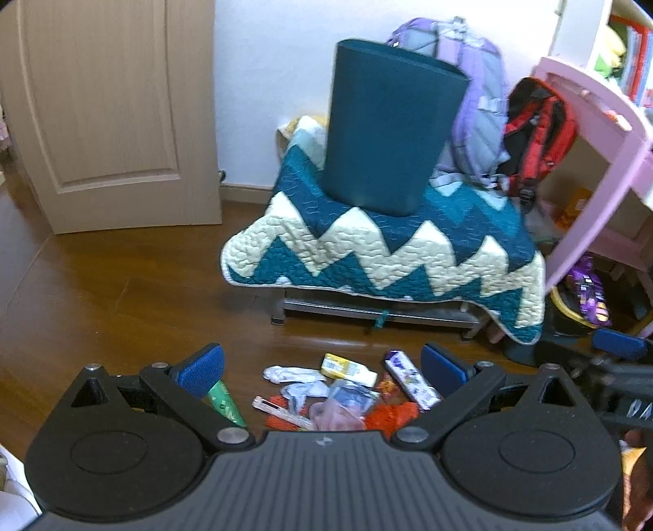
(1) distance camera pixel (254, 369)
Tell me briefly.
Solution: 74.6 centimeters or so.
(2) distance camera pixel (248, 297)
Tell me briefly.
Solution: 87.9 centimeters or so.
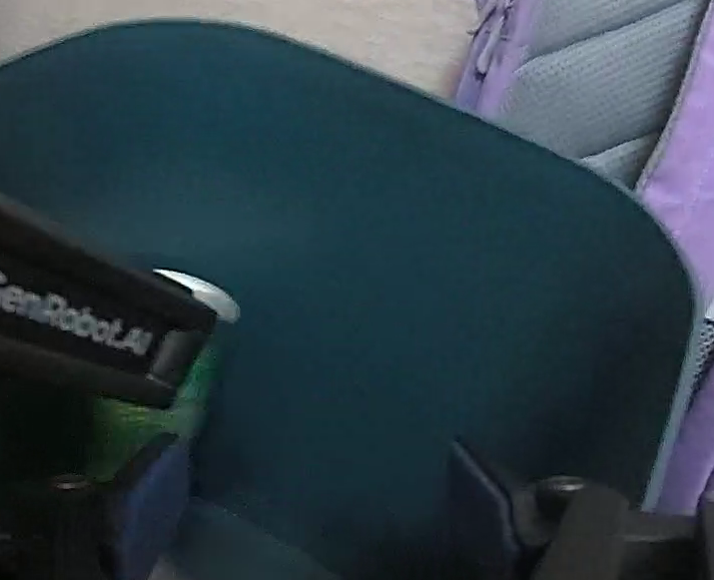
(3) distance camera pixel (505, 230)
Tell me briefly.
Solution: 25.1 centimeters or so.
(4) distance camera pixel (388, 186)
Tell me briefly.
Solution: 26.8 centimeters or so.
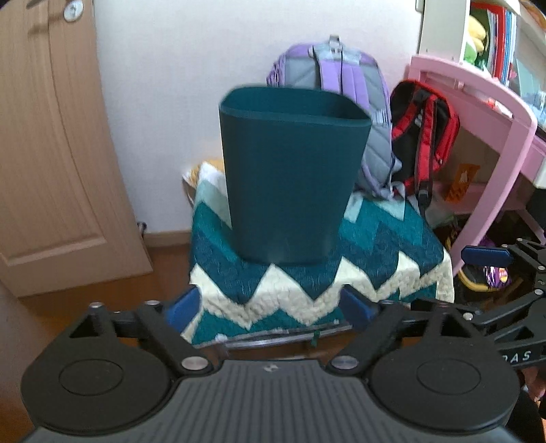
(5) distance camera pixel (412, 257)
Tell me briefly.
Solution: 52.1 centimeters or so.
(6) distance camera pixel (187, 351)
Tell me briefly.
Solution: 6.6 centimeters or so.
